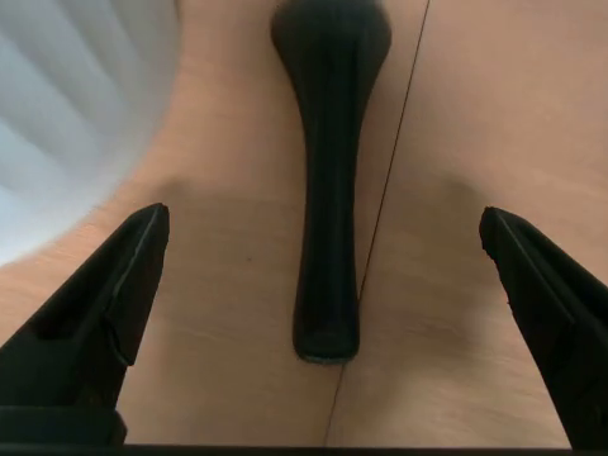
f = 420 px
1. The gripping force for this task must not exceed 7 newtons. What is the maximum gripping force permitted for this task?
7 newtons
2. How far do you reckon the spot at pixel (91, 238) is from the spot at pixel (331, 226) (meters)? Roughly is fine. Just the number.
0.09
3. Give the depth of the black utensil handle at (324, 190) relative to the camera. Give it in meters. Roughly is fine. Just the number.
0.16
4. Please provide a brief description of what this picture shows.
The picture shows a slender black object with a flared end lying on a brown surface between two dark gripper fingers, with part of a white, ridged object at the upper left.
5. So how far away from us is the spot at pixel (498, 405) in this picture (meters)? Roughly is fine. Just the number.
0.16
6. what's the real distance the black utensil handle at (324, 190) to the spot at pixel (367, 241)
Give it in meters. Roughly is fine. Just the number.
0.03
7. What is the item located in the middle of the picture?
A slender black object with a flared end
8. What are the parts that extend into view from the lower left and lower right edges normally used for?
Grasping and holding objects
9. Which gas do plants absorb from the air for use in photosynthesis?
Carbon dioxide
